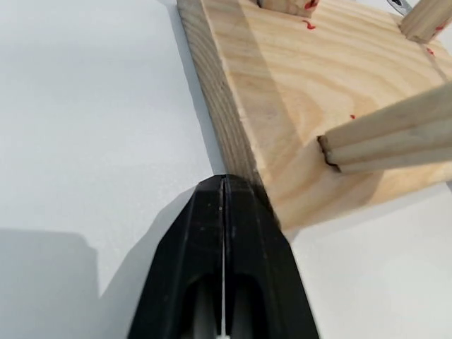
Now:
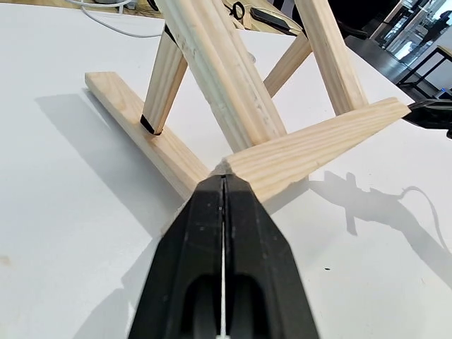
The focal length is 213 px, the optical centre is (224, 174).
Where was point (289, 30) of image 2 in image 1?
out of view
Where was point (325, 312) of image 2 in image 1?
out of view
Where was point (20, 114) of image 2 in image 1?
out of view
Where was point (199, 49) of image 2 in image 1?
moved
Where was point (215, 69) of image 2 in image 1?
moved
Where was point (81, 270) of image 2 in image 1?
out of view
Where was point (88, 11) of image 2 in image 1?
out of view
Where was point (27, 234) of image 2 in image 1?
out of view
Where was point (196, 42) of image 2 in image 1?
moved
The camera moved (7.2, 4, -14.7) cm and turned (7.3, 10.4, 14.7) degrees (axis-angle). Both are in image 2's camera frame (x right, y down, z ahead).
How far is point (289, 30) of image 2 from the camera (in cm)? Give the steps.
In image 1: out of view, so can't triangulate
Depth ≈ 77.7 cm
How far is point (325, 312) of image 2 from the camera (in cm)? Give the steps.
In image 1: out of view, so can't triangulate
Depth ≈ 21.5 cm
